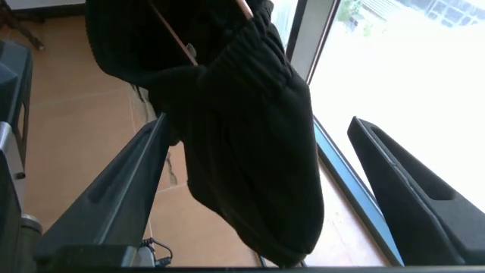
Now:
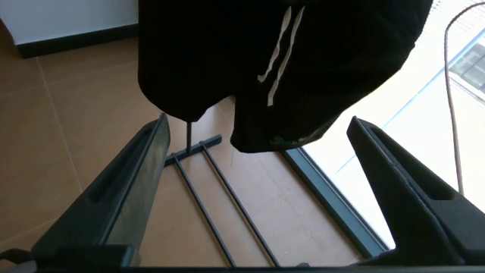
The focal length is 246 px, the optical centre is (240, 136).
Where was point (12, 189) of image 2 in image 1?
[91, 172]
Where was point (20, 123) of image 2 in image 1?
[104, 118]
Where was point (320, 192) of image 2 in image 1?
[371, 222]
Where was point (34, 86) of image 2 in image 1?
[118, 88]
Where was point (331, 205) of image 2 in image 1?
[383, 238]
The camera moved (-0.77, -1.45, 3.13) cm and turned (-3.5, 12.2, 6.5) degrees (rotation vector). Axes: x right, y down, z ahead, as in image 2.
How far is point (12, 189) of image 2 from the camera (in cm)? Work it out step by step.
Same point in image 1: (91, 172)
Lens distortion: too large to triangulate
Depth ≈ 103.0 cm
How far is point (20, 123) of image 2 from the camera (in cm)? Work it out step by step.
Same point in image 1: (104, 118)
Lens distortion: too large to triangulate
Depth ≈ 120.2 cm
